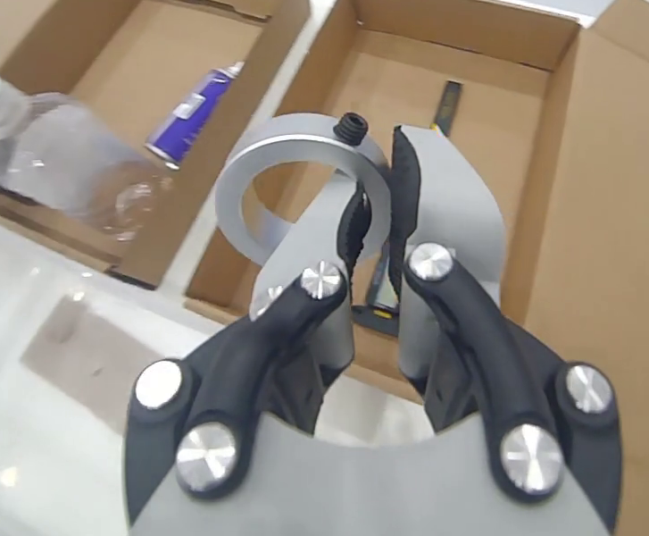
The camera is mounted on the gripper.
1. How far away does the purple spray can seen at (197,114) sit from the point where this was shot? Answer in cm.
35.8
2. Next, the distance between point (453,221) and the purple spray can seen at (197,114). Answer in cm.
32.1
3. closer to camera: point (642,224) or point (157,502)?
point (157,502)
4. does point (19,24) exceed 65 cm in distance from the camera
No
